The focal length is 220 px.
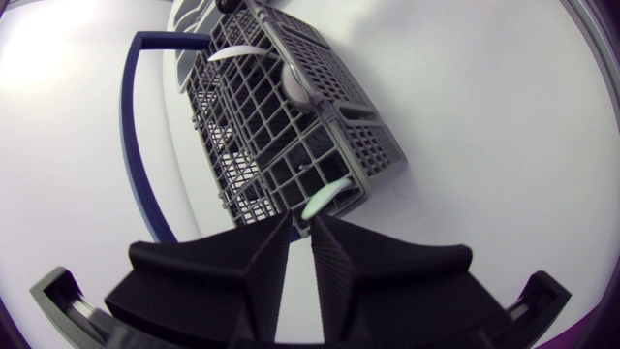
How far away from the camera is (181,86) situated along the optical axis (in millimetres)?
411

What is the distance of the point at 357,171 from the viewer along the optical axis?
0.119 metres

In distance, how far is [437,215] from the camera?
0.628 ft

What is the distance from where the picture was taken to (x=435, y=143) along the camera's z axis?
0.187 metres

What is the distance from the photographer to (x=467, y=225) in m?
0.170

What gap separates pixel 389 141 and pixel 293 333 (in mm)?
457

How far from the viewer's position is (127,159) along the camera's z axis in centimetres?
9.6

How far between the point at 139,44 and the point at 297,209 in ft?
0.634

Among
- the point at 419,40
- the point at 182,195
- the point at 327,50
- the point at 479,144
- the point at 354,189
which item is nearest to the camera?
the point at 354,189

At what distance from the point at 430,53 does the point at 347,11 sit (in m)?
0.115

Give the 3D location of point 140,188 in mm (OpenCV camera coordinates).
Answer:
(-86, 16, 95)

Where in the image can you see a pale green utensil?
(325, 198)

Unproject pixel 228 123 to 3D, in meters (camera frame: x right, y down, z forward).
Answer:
(-0.066, -0.031, 0.190)

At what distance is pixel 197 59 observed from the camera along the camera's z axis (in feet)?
0.723

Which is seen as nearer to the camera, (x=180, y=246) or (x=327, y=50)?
(x=180, y=246)

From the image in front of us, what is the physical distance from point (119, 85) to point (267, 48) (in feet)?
2.559

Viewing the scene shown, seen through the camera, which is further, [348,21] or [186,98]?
[186,98]

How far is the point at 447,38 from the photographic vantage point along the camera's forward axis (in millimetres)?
159
